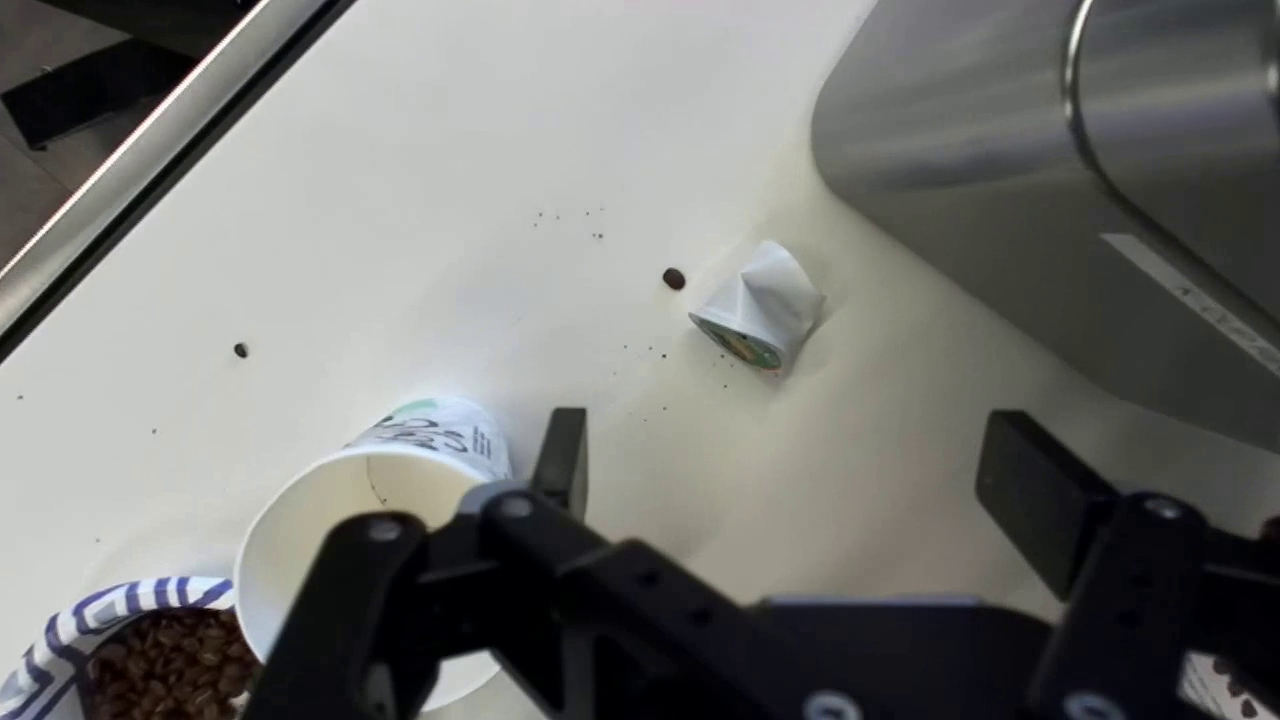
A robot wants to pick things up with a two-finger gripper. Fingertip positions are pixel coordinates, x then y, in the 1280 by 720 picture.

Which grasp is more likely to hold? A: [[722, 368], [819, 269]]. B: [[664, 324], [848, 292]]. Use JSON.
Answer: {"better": "A", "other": "blocked"}

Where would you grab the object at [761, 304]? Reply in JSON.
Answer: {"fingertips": [[705, 228], [805, 382]]}

